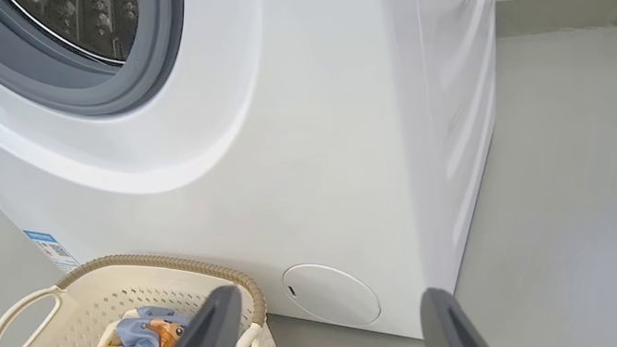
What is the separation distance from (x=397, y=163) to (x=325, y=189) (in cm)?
6.6

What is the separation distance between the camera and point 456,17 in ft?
1.259

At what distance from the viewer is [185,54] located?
0.335 meters

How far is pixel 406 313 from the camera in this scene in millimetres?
418

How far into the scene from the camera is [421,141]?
1.013 ft

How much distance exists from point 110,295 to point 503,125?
0.606 m

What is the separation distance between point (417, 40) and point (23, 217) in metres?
0.548

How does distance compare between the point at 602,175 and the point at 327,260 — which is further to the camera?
the point at 602,175

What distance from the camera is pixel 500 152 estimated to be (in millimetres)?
670

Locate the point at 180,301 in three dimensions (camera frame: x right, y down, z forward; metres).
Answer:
(-0.143, 0.143, 0.504)

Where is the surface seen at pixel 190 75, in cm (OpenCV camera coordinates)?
(-8.6, -7.0, 34.5)

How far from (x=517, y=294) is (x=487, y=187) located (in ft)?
0.590

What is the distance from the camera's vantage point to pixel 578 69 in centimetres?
78.8

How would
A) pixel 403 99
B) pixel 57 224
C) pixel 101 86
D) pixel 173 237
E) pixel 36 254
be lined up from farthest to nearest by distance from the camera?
pixel 36 254 > pixel 57 224 > pixel 173 237 > pixel 101 86 > pixel 403 99

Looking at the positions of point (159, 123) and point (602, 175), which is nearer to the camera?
point (159, 123)

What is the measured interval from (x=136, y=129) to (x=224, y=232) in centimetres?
12.1

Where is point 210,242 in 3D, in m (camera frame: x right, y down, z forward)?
(-0.099, 0.071, 0.461)

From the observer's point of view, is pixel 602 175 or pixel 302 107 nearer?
pixel 302 107

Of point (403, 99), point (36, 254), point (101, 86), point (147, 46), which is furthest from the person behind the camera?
point (36, 254)

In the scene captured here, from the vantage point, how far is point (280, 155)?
0.337 m

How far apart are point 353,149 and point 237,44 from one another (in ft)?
0.327

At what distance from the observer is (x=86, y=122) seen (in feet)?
1.419

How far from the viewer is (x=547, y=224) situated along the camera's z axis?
543 millimetres
